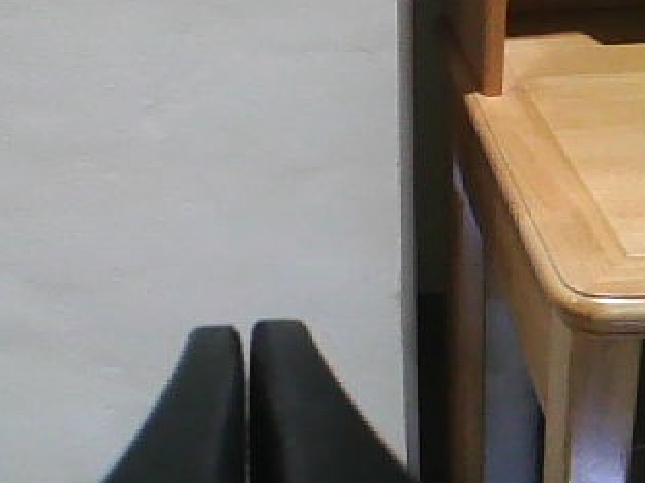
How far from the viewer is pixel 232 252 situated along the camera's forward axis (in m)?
0.861

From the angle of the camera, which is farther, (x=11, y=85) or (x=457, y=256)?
(x=457, y=256)

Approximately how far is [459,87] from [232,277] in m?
0.247

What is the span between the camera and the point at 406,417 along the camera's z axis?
3.085 ft

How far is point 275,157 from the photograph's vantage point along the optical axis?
0.820 meters

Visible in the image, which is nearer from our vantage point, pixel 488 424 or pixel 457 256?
pixel 457 256

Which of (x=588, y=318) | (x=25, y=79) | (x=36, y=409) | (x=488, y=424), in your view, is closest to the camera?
(x=588, y=318)

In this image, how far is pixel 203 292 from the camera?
34.59 inches

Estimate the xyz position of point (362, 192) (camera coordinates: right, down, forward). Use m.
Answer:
(0.033, -0.039, 0.835)

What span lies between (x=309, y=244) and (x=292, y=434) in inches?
30.08

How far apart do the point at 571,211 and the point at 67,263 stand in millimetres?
435

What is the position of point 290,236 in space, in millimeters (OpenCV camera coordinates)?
(-26, -4, 854)

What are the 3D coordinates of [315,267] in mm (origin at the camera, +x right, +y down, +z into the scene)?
(-6, 21, 868)

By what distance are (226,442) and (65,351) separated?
2.774 feet

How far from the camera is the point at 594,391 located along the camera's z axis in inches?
23.25

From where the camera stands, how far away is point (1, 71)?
0.782 m

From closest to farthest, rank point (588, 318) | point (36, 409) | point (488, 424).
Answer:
1. point (588, 318)
2. point (36, 409)
3. point (488, 424)

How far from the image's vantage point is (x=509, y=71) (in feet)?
2.793

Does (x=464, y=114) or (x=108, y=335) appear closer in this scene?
(x=464, y=114)

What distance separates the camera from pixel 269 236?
2.801ft

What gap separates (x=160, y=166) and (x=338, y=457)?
74.9cm

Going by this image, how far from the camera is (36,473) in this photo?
970 millimetres

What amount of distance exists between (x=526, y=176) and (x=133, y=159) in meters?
0.319
